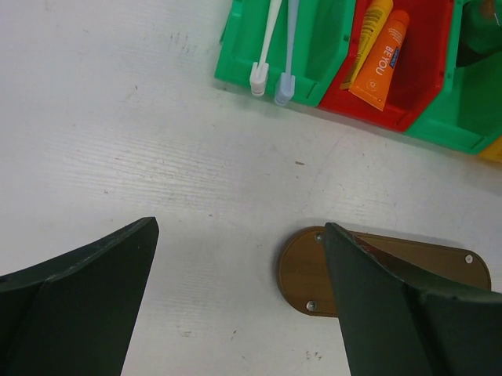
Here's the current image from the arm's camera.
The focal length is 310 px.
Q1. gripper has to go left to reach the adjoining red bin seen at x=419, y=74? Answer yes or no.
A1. No

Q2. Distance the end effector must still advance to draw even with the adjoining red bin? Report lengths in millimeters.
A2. 256

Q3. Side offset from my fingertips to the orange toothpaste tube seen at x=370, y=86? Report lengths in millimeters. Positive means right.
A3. +140

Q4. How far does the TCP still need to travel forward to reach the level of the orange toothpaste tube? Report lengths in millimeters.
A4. 235

